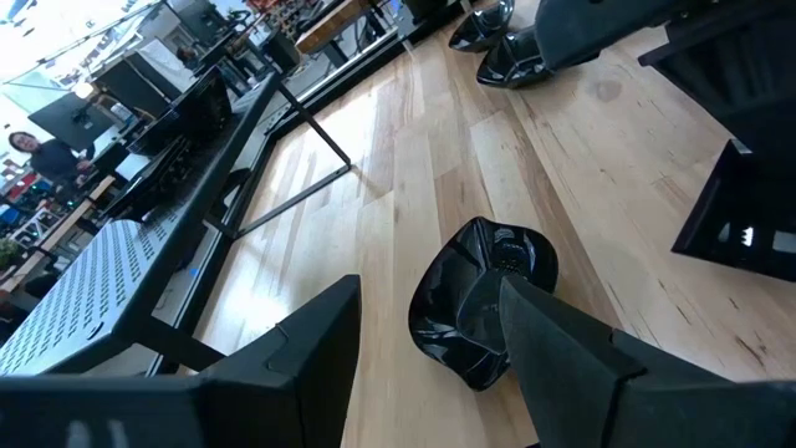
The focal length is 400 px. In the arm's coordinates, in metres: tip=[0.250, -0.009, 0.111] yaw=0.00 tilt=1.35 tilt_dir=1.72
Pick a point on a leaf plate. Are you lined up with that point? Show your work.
Leaf plate: at (479, 293)
Where the gripper would land if lowered straight down: below the image
Offset right in the image: about -0.020 m
Offset up in the image: about 0.097 m
Image right, in the arm's axes = (cos(yaw), sin(yaw)) = (cos(0.00), sin(0.00)) = (1.000, 0.000)
Image up, in the arm's axes = (-sin(yaw), cos(yaw)) = (0.000, 1.000)
Move = offset right * image right + offset up * image up = -0.020 * (1.000, 0.000) + 0.097 * (0.000, 1.000) = (-0.020, 0.097) m
Goal = tip + move = (0.250, -0.009) + (-0.020, 0.097) = (0.230, 0.088) m
Distance to move = sqrt((-0.020)^2 + 0.097^2) = 0.099 m
Lined up (within 0.02 m)? 0.099 >= 0.02, so no
